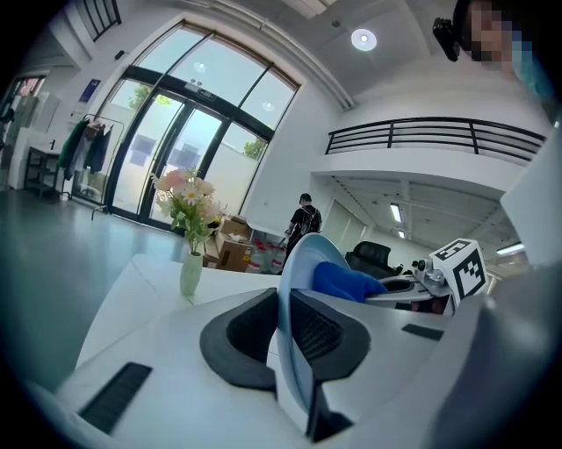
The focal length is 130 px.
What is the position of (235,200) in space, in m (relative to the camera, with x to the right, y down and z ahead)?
(-0.942, -0.486, 2.630)

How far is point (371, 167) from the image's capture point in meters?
1.93

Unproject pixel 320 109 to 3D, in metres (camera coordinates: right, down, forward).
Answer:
(1.056, -3.079, 2.811)

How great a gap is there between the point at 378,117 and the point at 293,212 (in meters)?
3.07

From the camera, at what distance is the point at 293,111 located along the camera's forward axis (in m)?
2.51

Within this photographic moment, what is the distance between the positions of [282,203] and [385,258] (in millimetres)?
2275

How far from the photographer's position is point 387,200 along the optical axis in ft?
9.68

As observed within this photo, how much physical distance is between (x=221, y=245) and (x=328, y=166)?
2.63 m

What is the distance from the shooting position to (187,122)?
1.75m

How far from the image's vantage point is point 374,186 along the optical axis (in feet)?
9.29

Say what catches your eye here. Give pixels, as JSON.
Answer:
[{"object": "light-blue plate", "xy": [303, 263]}]

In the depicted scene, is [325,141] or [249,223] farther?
[325,141]

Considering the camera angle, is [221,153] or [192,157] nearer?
[192,157]

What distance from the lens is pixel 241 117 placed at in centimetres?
220.4

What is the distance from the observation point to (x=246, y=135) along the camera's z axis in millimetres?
2433

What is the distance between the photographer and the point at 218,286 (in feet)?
1.35

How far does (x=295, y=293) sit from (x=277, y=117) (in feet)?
11.78

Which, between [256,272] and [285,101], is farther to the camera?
[285,101]
